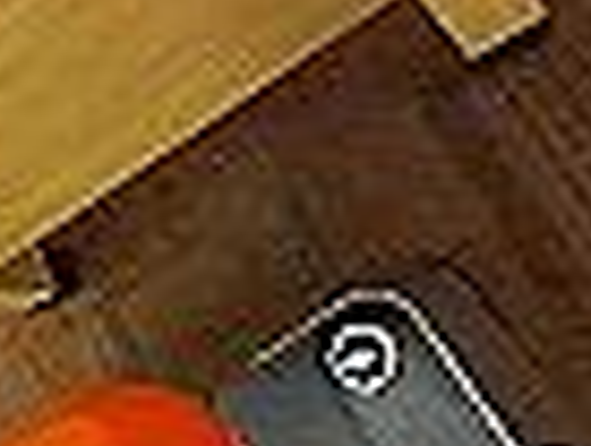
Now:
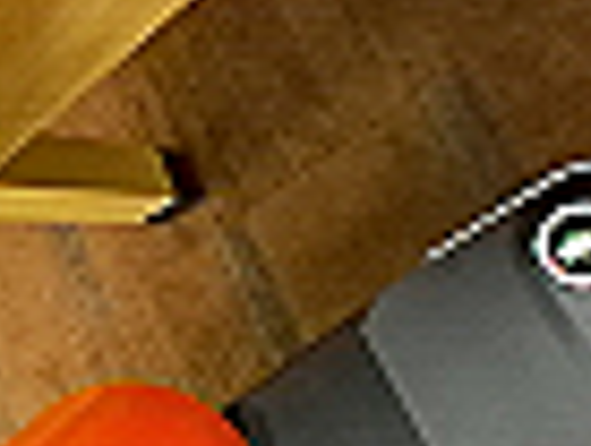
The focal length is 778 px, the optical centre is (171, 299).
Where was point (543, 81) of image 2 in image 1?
[354, 200]
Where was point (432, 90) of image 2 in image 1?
[269, 203]
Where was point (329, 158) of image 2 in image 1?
[188, 256]
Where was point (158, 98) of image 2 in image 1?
hidden
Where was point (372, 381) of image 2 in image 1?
out of view
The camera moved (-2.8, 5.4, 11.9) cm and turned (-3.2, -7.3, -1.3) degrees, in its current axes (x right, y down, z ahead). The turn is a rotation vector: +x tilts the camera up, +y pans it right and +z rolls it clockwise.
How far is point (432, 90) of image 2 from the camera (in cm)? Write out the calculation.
Same point in image 1: (269, 203)
Lens distortion: small
With the camera's turn undone = (269, 203) rotated by (3.2, 7.3, 1.3) degrees = (376, 159)
Disparity in y = 159 - 90 = 69 px
Pixels from centre = 159 - 299 = -140 px
Depth = (focal length × move down - pixels from centre × move ahead) / disparity = (778 × 5.4 - (-140) × 11.9) / 69 = (4201.2 - (-1666)) / 69 = 5867.2 / 69 = 85.0 cm
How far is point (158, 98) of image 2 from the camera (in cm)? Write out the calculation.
Same point in image 1: hidden, so can't triangulate
Estimated depth ≈ 110.0 cm
